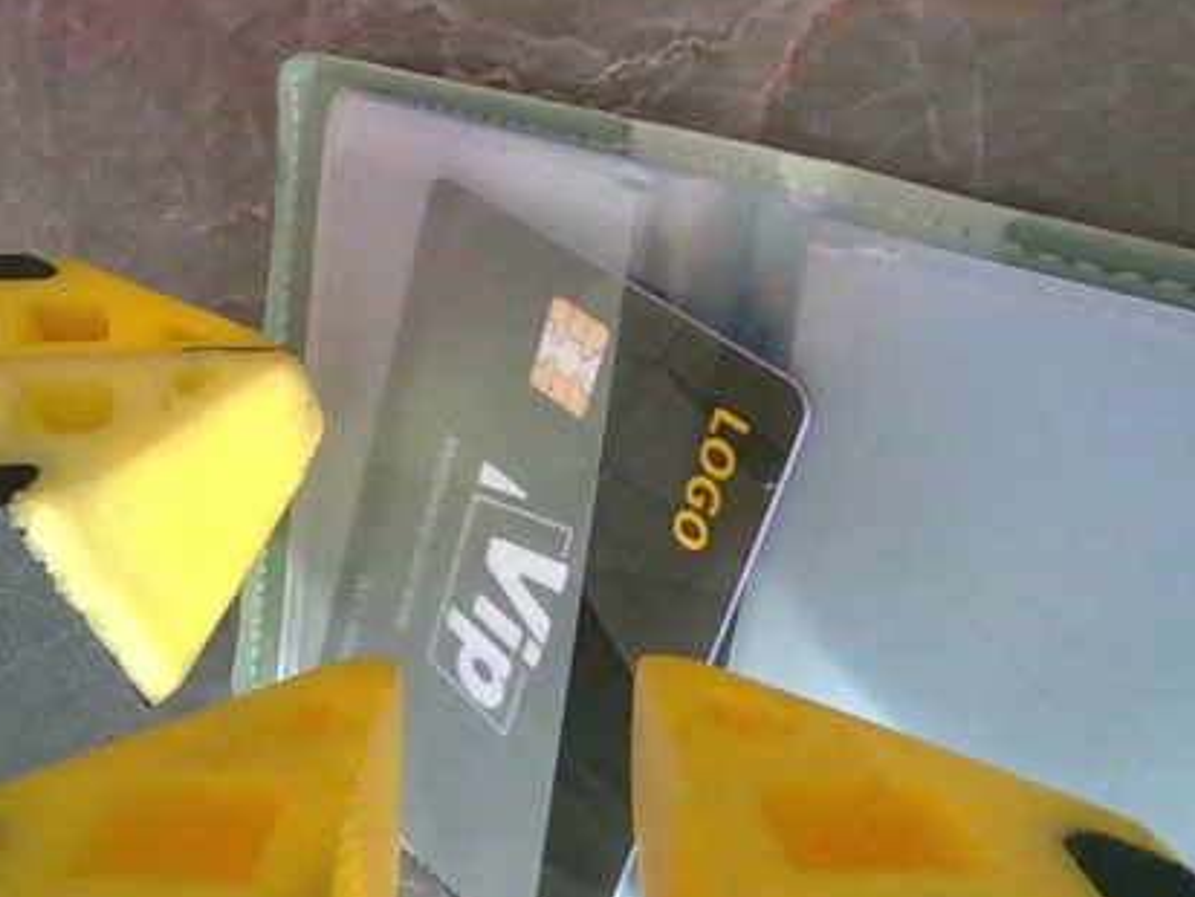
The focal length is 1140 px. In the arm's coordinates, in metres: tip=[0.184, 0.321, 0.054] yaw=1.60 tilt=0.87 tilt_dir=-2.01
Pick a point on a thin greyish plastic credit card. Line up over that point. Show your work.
Thin greyish plastic credit card: pixel (580, 452)
Going straight down, the gripper lands at: (725, 619)
Gap right in the image ≈ -0.020 m
Gap up in the image ≈ 0.014 m
Image right, in the arm's axes = (cos(yaw), sin(yaw)) = (cos(1.60), sin(1.60)) = (-0.029, 1.000)
Image up, in the arm's axes = (-sin(yaw), cos(yaw)) = (-1.000, -0.029)
Move = gap right × image right + gap up × image up = -0.020 × (-0.029, 1.000) + 0.014 × (-1.000, -0.029) = (-0.013, -0.020) m
Target = tip + move = (0.184, 0.321) + (-0.013, -0.020) = (0.171, 0.301) m
Distance to move = √((-0.013)² + (-0.020)²) = 0.024 m
Lined up already (within 0.02 m)? 0.024 ≥ 0.02, so no
